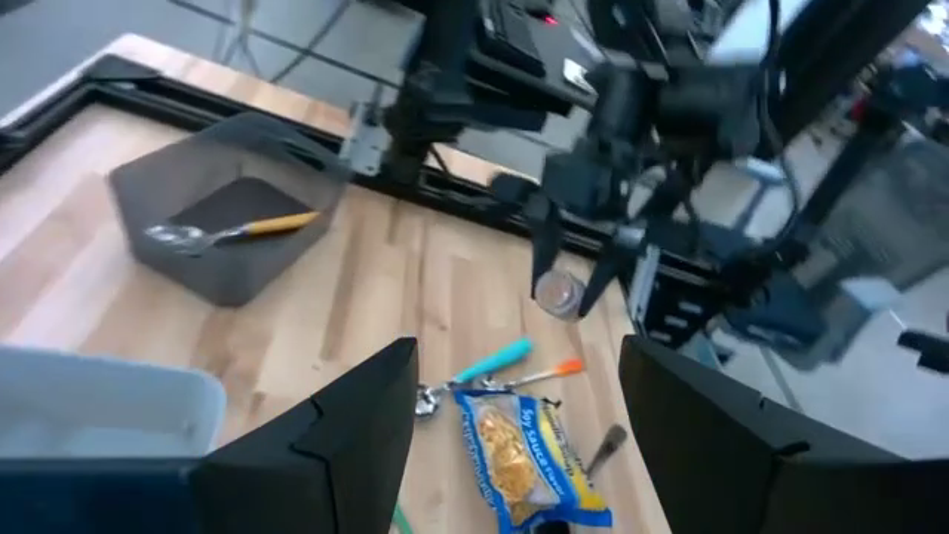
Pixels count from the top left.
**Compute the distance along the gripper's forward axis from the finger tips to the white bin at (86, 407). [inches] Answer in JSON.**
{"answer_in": 6.8}

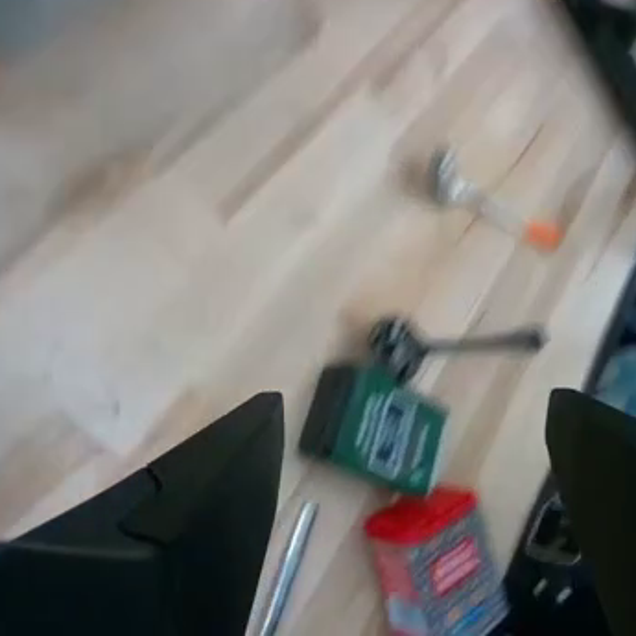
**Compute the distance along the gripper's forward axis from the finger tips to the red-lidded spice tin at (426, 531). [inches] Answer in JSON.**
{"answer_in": 7.0}

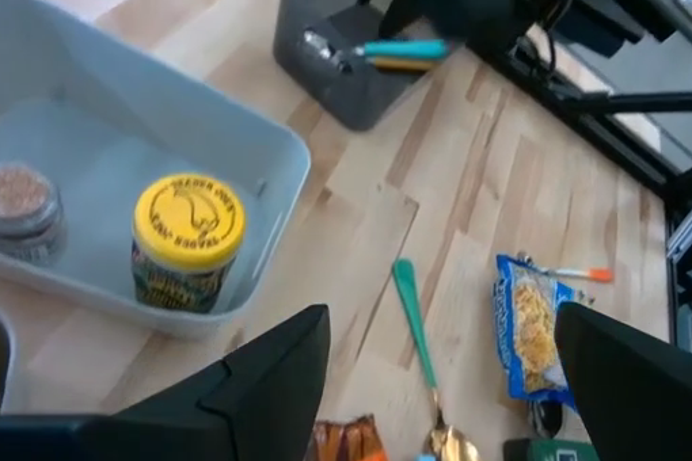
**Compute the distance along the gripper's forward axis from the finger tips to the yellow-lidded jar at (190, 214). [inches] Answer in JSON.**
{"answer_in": 4.0}

